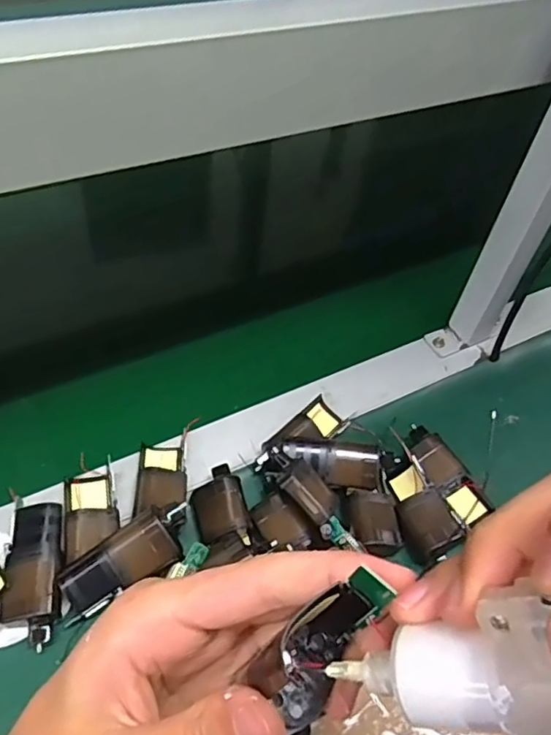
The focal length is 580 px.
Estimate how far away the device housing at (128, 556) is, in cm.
38.2
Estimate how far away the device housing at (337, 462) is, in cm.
45.6
